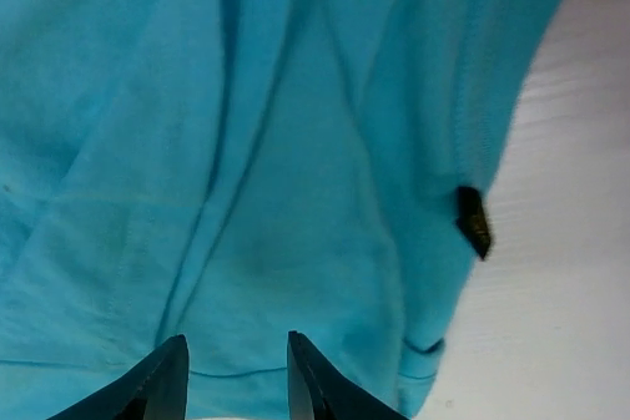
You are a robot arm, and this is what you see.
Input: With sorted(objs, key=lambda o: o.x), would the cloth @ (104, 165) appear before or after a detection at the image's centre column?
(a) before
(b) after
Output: a
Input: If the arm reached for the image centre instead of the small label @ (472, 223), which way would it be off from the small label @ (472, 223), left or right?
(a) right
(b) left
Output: b
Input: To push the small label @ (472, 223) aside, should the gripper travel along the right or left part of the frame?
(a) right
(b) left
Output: a
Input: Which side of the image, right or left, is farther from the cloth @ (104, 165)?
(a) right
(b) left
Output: a
